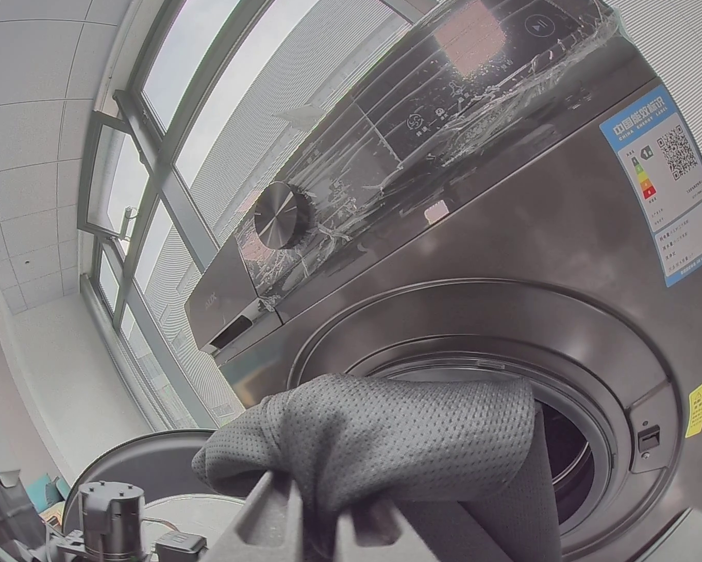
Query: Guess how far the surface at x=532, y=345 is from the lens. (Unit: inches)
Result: 7
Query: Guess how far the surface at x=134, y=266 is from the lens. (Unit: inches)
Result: 78
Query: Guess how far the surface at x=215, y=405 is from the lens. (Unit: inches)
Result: 78
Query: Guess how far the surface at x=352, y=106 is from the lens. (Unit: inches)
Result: 7
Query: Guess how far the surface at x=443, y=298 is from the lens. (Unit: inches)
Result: 8
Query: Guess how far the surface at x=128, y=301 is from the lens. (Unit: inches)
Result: 83
